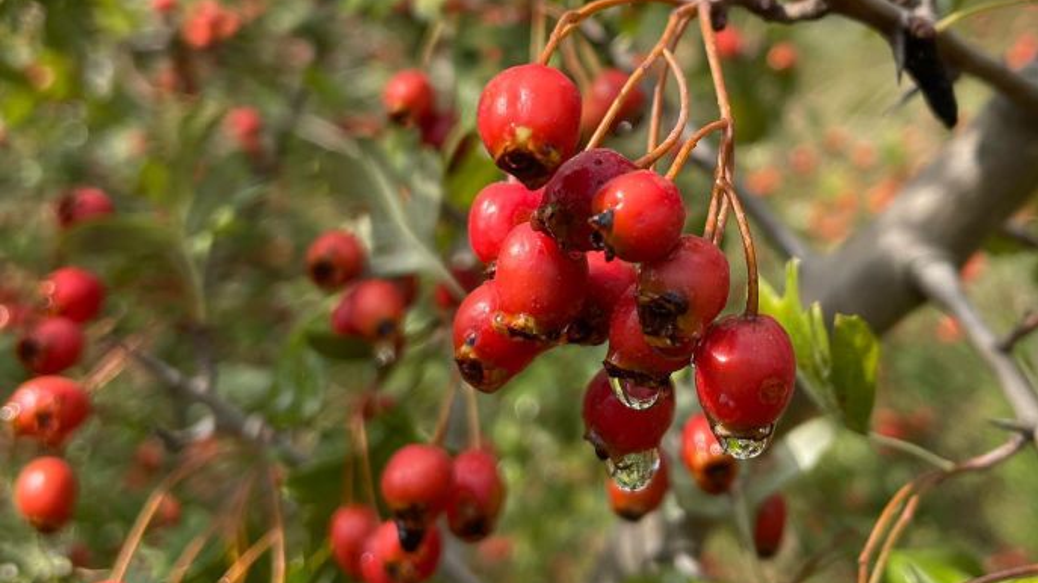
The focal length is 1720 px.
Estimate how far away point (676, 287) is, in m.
0.141
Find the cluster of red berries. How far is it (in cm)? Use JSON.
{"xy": [608, 284], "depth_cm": 15.4}
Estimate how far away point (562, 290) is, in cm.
14.5
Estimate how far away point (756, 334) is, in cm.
14.6
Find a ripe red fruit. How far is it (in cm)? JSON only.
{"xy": [745, 379], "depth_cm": 14.4}
